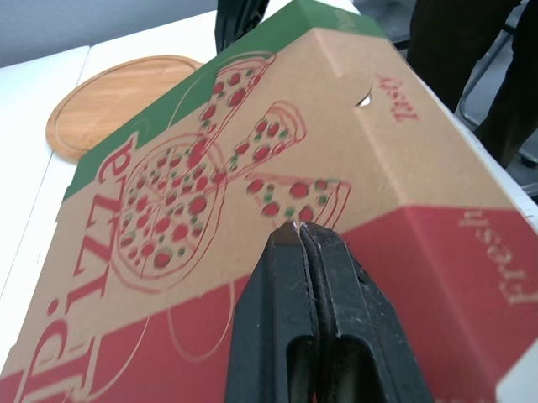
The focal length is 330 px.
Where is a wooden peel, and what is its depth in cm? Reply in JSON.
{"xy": [102, 104], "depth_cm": 40.8}
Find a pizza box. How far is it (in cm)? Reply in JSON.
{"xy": [307, 123], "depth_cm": 13.1}
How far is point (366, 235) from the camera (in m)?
0.098
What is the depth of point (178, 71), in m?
0.413
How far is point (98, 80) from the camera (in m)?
0.451
